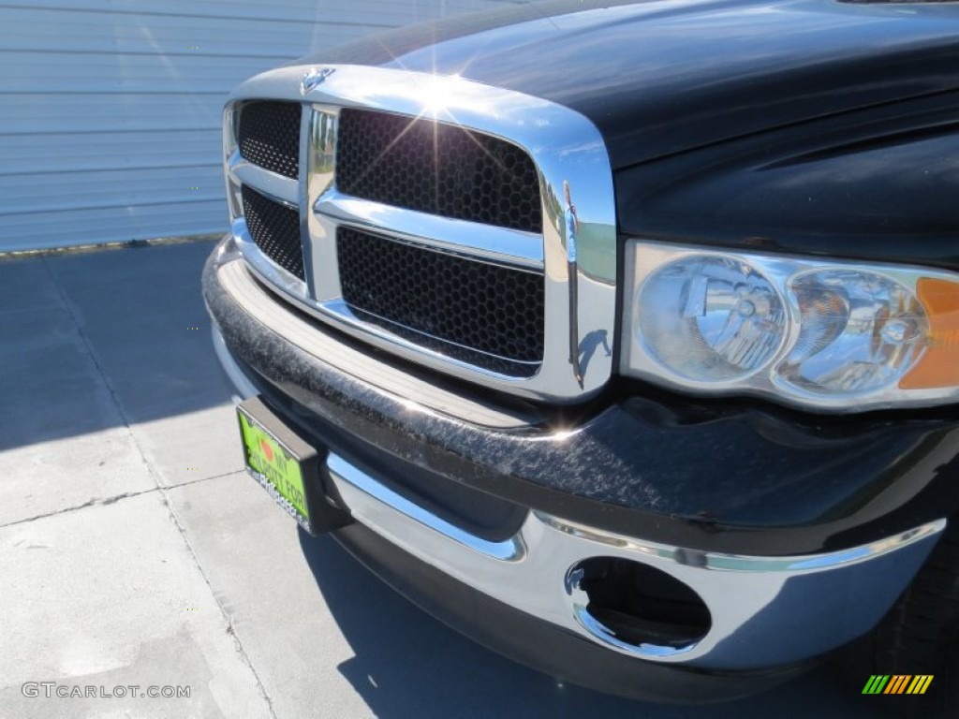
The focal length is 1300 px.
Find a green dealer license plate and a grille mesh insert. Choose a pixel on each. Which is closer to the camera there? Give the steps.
Green dealer license plate: at (277, 458), depth ≈ 248.9 cm
Grille mesh insert: at (436, 168), depth ≈ 218.1 cm
Compare the depths: 218.1 < 248.9
Answer: grille mesh insert
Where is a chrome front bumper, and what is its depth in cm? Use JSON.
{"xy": [553, 555], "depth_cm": 200.4}
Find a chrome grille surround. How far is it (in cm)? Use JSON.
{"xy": [464, 238], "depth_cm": 211.6}
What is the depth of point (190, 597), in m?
2.871
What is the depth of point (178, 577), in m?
2.946
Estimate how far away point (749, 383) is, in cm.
193.5
